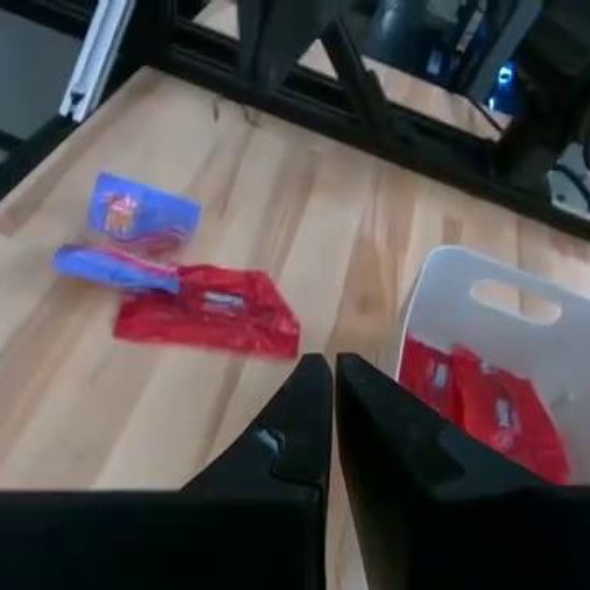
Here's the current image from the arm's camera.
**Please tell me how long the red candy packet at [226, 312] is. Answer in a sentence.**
I'd guess 105 millimetres.

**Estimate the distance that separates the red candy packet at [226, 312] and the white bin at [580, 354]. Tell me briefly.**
Around 224 millimetres.

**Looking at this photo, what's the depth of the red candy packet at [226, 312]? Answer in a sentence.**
That's 330 millimetres.

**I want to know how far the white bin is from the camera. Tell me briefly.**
Roughly 333 millimetres from the viewpoint.

